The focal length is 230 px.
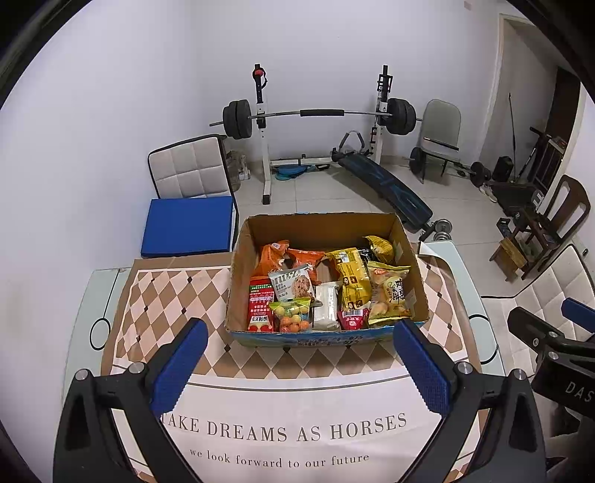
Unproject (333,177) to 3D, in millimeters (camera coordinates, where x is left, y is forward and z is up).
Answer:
(-323, 2065, 707)

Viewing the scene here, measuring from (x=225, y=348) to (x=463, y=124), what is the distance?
9.350 feet

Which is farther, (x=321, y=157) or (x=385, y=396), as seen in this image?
(x=321, y=157)

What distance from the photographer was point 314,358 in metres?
0.40

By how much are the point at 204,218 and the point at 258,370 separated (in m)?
0.77

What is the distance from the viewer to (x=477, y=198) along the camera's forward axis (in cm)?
187.0

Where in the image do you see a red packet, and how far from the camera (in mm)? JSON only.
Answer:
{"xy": [260, 308], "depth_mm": 438}

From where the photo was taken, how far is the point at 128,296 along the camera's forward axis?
48.8 cm

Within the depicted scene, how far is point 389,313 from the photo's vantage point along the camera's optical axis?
0.38 metres

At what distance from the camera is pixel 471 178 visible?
2054 millimetres

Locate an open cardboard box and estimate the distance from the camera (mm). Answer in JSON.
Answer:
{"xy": [316, 229], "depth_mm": 501}

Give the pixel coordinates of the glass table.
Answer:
(87,297)

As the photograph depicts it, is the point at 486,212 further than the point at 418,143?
No

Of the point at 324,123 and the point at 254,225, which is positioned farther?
the point at 324,123

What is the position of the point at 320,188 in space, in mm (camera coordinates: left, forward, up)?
(-190, 1953, 563)

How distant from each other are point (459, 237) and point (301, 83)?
1.82m

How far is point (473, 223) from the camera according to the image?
1.63 m

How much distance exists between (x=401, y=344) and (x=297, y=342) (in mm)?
305

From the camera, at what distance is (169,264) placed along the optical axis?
1.810 ft

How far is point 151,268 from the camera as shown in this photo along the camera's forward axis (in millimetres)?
545
